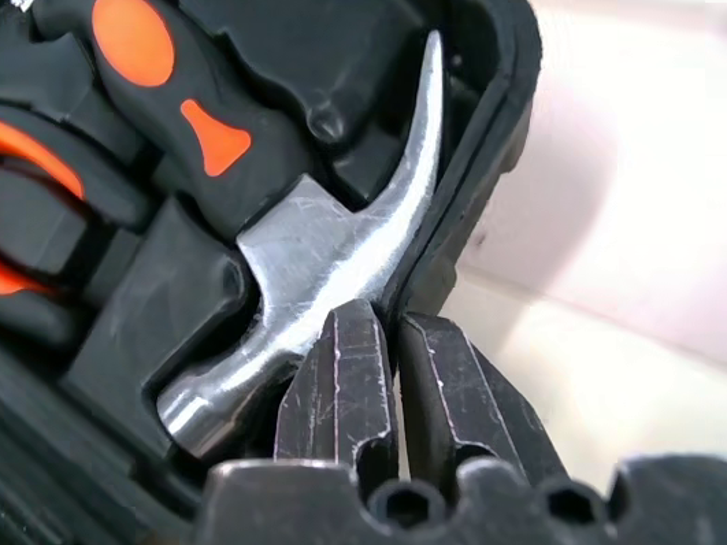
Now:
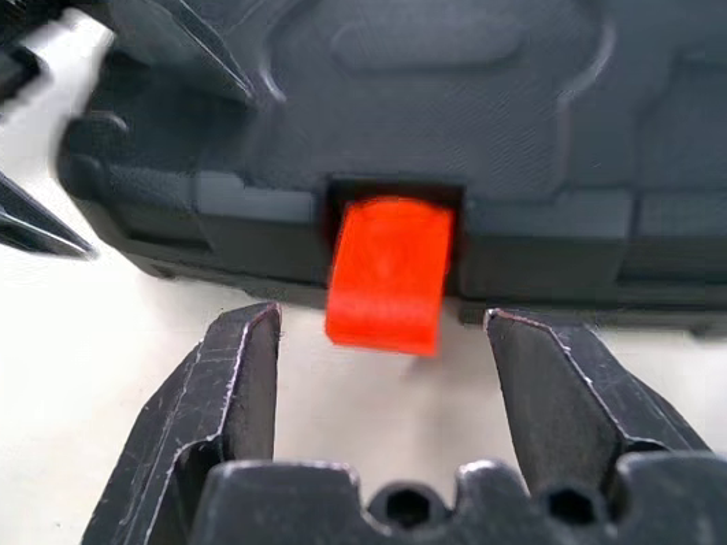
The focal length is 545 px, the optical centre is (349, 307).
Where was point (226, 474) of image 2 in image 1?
on the gripper
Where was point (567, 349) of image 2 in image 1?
on the gripper
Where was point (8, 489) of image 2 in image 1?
out of view
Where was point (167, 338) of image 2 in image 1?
out of view
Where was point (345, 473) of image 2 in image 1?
on the gripper
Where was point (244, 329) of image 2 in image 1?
on the gripper
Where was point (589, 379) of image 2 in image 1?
on the gripper
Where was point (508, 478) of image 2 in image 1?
on the gripper
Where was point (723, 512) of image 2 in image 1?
on the gripper
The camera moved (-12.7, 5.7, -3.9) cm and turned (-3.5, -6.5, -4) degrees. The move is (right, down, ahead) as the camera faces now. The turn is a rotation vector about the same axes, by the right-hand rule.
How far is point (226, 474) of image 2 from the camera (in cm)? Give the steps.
In image 1: it moves with the camera, so can't triangulate
Depth by eye ≈ 6.1 cm
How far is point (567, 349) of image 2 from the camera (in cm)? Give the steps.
In image 1: it moves with the camera, so can't triangulate
Depth by eye ≈ 7.8 cm
